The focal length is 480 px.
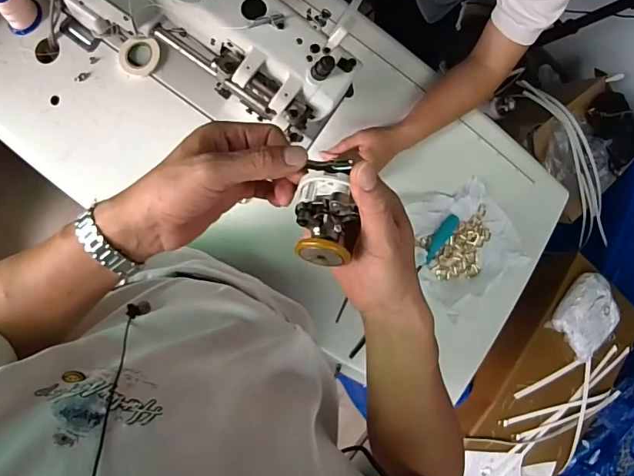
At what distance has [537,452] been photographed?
108.4 centimetres

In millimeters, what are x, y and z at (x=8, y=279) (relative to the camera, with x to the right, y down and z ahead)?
(-250, 41, 325)

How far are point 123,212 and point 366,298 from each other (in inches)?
7.86

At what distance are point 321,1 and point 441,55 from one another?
14.39 inches

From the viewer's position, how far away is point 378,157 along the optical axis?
70.1 cm

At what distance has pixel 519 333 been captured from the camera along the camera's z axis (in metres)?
1.072

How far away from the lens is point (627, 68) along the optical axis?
1300 millimetres

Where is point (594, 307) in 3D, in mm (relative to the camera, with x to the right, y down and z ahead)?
(685, 190, 1029)

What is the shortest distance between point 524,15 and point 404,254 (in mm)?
528

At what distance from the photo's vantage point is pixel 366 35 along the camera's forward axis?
0.750 metres

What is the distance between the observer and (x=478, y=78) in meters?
0.737

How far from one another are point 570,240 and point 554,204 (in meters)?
0.592

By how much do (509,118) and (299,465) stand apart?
4.313 feet

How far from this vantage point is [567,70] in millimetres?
1534

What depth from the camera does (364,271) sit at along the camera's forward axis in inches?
14.12

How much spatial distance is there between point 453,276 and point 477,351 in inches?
5.78

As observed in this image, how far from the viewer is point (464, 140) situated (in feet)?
2.649

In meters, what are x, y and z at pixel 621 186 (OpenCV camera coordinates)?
(1.060, -0.153, 1.400)
